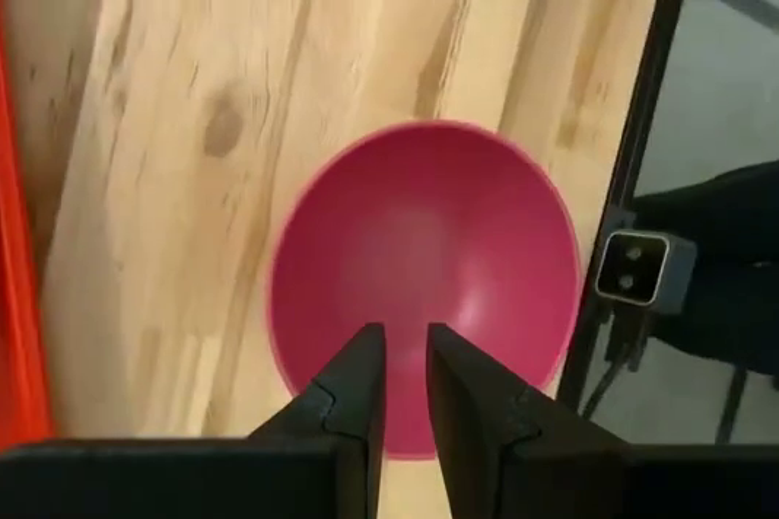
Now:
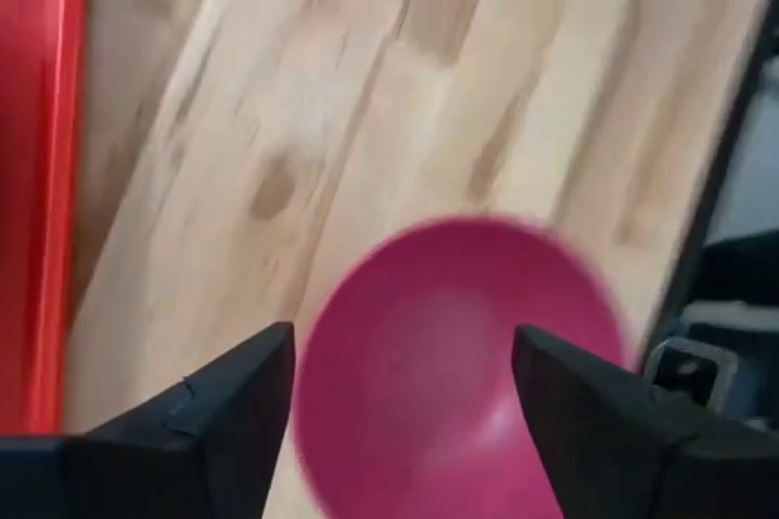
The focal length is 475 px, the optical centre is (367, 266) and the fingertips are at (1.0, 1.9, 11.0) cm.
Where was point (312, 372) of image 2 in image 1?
[284, 292]
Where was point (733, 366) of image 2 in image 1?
[674, 246]
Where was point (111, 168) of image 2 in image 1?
[53, 122]
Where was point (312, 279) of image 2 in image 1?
[274, 209]
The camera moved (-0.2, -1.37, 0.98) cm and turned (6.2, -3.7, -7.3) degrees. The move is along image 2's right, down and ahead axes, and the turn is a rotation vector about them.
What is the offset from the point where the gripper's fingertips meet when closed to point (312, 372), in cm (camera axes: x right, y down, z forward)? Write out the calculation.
Match in image 1: (284, 292)
Lens distortion: small
Corrected for the turn = (284, 292) rotated by (-6.2, 3.7, 7.3) degrees = (309, 335)
Shift in y = 335 − 372 = -37 px
Pixels from centre = 335 − 266 = 69 px
Depth = (focal length × move down − pixels from centre × move ahead) / shift = (475 × (-1.37) − 69 × 0.98) / (-37) = (-650.75 − 67.62) / (-37) = -718.37 / (-37) = 19.4 cm
Right of the camera = (x − centre x) × depth / focal length = (312 − 367) × 19.4 / 475 = -2.2 cm
Down from the camera = (y − centre y) × depth / focal length = (372 − 266) × 19.4 / 475 = 4.3 cm
Offset = (right, down, depth) − fingertips = (-2.2, 4.3, 19.4) − (1.0, 1.9, 11.0) = (-3.2, 2.4, 8.4) cm
Between the fingers? no
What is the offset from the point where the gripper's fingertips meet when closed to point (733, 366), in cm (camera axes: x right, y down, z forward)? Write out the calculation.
Match in image 1: (674, 246)
Lens distortion: small, but the point shifts too little to triangulate reliably
Estimated depth ≈ 25.4 cm
Right of the camera ≈ 19.8 cm
Down from the camera ≈ 5.4 cm
Offset = (right, down, depth) − fingertips = (19.8, 5.4, 25.4) − (1.0, 1.9, 11.0) = (18.8, 3.5, 14.4) cm
Between the fingers? no
